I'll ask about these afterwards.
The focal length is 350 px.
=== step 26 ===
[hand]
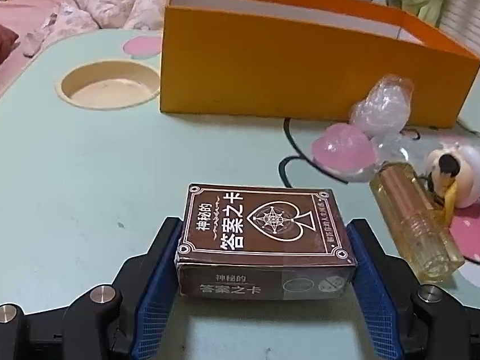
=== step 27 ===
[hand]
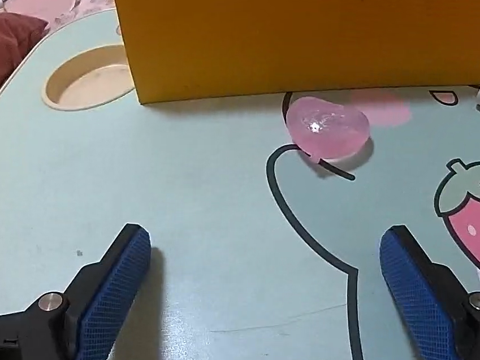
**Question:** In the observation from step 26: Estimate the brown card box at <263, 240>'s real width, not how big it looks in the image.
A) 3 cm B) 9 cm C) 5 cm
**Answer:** C)

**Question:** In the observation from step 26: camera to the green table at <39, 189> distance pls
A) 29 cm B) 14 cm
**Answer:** B)

